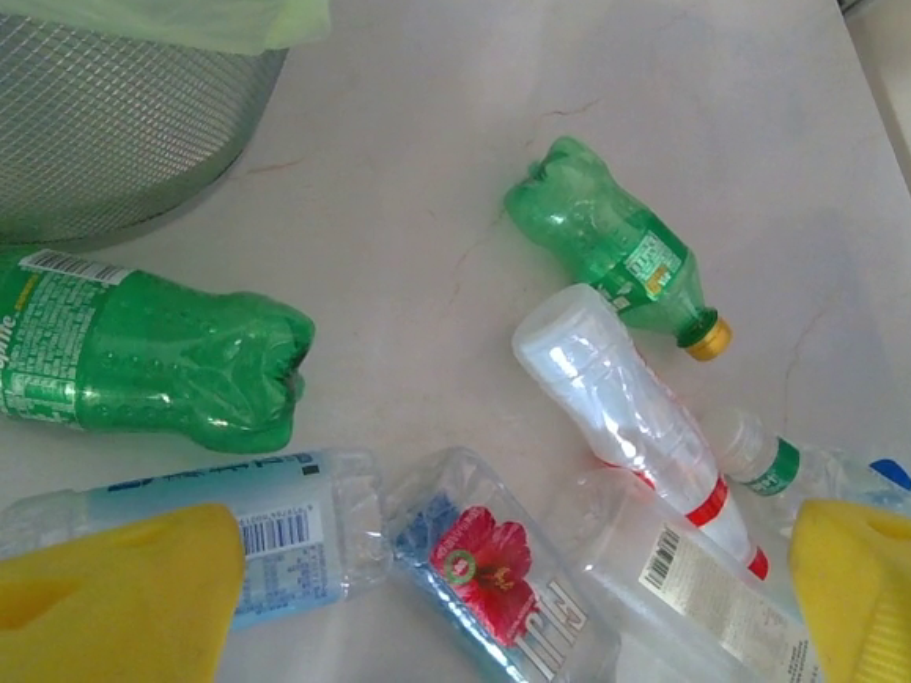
### If a loop walks image rows from top to bottom, which of the green Sprite bottle seen at (x=571, y=210) or the yellow cap seen at (x=715, y=340) does it hit first?
The green Sprite bottle.

### For a viewer looking at a mirror reflection of this photo, which item sits on the right-hand side, the yellow cap seen at (x=715, y=340) or the green Sprite bottle seen at (x=571, y=210)?
The green Sprite bottle.

### Suppose the gripper grabbed at its current spot and missed the yellow cap seen at (x=715, y=340); from the camera's view, was the yellow cap seen at (x=715, y=340) to the left or right of the miss?
Right.

